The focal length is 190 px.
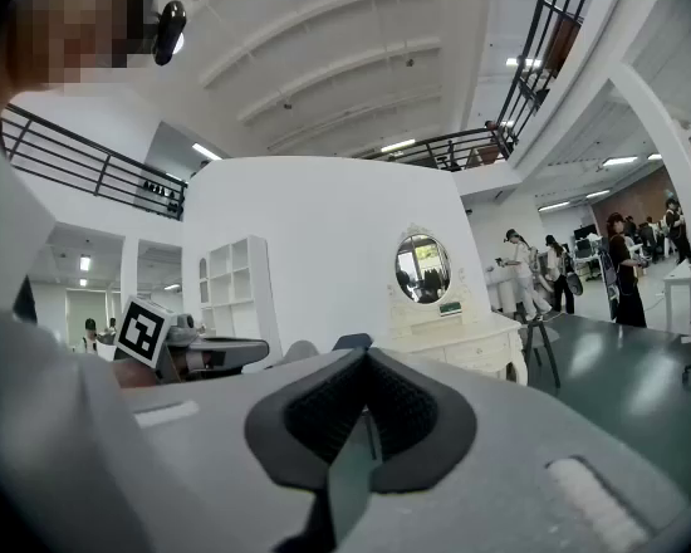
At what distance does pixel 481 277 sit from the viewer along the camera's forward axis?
125.1 centimetres

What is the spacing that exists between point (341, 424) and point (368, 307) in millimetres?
1514

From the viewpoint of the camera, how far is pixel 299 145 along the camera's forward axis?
16.971 feet

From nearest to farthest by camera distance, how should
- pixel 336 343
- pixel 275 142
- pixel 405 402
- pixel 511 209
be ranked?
pixel 405 402, pixel 336 343, pixel 511 209, pixel 275 142

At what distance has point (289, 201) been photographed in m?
1.935

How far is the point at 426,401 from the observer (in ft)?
0.206

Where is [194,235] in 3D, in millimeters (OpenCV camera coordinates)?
(-2455, -600, 2632)

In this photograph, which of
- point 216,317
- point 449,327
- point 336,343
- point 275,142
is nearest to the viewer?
point 449,327

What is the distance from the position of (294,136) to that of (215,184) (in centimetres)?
366.1

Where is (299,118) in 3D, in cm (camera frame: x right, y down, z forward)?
(-140.1, -436.1, 427.5)

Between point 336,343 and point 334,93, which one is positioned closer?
point 336,343

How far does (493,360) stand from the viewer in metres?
0.863

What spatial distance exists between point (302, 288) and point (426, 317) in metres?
1.151

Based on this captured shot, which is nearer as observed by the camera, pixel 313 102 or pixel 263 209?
pixel 263 209

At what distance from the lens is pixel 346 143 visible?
519.4 centimetres

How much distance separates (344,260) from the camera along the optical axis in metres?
1.669

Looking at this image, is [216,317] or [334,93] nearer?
[216,317]

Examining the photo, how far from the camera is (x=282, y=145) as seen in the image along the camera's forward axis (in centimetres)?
509.0

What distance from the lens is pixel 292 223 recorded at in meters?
1.905

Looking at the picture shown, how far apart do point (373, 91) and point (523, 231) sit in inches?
199.98

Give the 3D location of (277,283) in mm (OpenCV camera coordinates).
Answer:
(-712, 77, 1947)

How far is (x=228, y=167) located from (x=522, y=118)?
4.720 meters

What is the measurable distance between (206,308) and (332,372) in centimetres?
256.0
